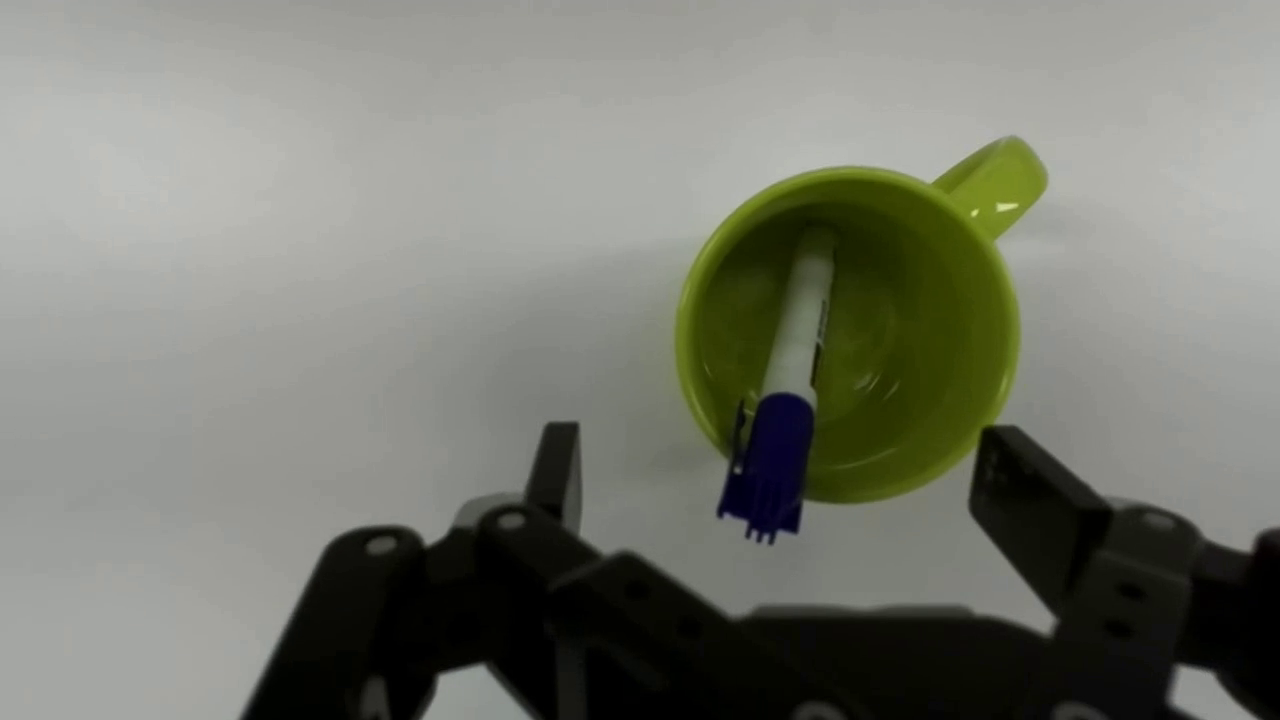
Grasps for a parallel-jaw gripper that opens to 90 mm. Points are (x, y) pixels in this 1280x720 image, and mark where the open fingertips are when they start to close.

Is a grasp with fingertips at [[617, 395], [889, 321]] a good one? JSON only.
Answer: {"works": true}

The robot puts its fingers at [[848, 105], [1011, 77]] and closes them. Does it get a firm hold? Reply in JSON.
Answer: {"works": false, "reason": "misses"}

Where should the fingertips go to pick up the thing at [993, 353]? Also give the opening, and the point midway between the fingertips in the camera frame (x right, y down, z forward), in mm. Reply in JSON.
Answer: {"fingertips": [[650, 349], [970, 446]], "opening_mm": 90, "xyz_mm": [45, 9, 198]}

